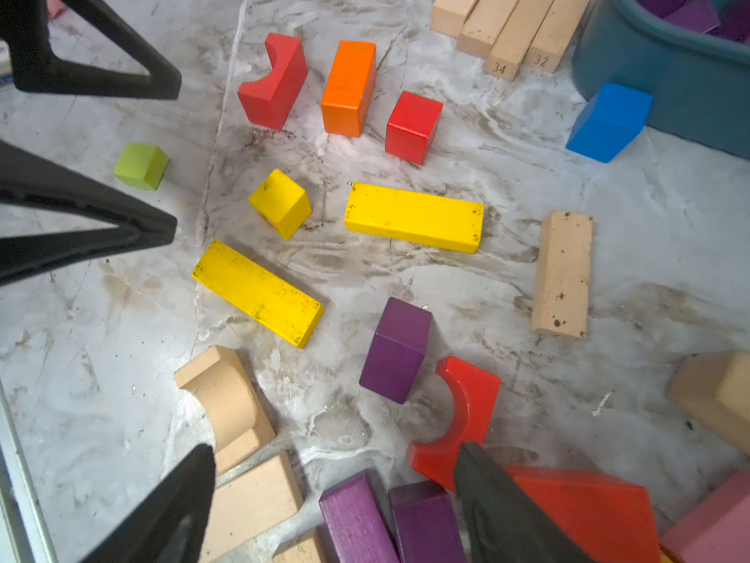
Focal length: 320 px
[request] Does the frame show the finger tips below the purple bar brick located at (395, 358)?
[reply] Yes.
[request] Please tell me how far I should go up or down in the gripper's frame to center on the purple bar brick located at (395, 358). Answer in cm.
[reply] 3.1 cm down.
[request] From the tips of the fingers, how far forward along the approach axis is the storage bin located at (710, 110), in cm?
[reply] 15.0 cm.
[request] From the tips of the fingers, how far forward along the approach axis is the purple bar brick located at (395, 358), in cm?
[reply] 8.0 cm.
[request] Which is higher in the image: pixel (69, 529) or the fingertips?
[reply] The fingertips.
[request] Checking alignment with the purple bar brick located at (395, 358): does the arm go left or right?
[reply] Right.
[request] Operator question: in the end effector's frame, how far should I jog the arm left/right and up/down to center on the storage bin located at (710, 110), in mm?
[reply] 222 mm to the right, 87 mm up.
